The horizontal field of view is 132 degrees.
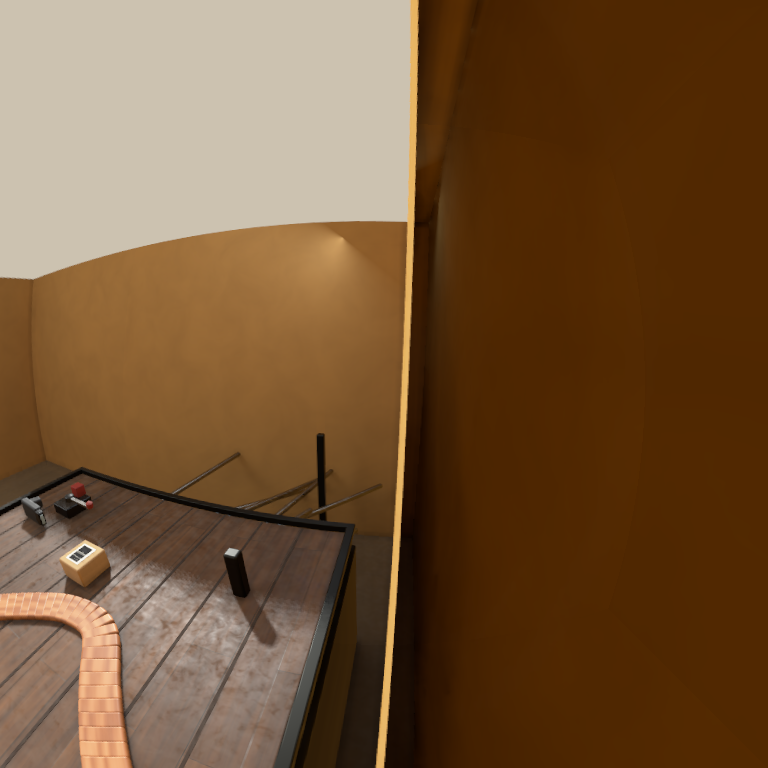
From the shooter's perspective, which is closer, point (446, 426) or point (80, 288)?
point (446, 426)

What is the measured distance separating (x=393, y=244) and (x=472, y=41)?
1.699 m

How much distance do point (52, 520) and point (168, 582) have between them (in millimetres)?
815

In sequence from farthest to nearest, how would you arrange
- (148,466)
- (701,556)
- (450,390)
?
(148,466), (450,390), (701,556)

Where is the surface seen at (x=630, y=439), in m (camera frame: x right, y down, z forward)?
(0.158, 0.036, 0.170)

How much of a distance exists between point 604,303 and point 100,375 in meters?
3.750

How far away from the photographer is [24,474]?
223.1 cm

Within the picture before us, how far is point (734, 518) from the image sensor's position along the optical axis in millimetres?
77

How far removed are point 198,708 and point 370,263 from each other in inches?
94.53

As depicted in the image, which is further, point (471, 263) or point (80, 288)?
point (80, 288)

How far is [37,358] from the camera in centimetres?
252.1

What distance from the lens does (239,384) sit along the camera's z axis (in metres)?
2.375

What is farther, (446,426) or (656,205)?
(446,426)

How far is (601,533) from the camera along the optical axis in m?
0.186

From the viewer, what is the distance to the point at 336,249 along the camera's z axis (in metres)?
2.184

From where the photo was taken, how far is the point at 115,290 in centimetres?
232.6

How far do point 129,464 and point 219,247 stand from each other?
2.295m

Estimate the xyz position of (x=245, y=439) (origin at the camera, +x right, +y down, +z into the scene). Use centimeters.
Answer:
(-109.2, 43.8, 244.1)

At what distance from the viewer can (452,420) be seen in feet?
3.056

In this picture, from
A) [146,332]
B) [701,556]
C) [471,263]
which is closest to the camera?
[701,556]

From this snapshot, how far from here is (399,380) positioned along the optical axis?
2.298 meters

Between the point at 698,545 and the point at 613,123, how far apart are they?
273 millimetres

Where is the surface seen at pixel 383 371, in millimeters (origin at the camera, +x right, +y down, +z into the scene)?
(-3, -86, 2295)
